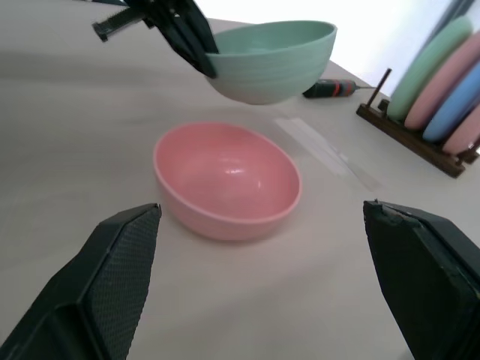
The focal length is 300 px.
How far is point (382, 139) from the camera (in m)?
0.537
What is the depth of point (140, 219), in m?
0.083
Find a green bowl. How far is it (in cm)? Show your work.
Location: (267, 63)
Endpoints: (211, 62), (327, 62)
Apparent size = 327 - 211 = 116 px
Real size ≈ 11.3 cm
Distance from the camera = focal length × real size / apparent size = 300 × 11.3 / 116 = 29.2 cm
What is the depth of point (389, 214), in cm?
8.4
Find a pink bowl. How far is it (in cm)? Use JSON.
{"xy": [230, 184], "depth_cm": 31.4}
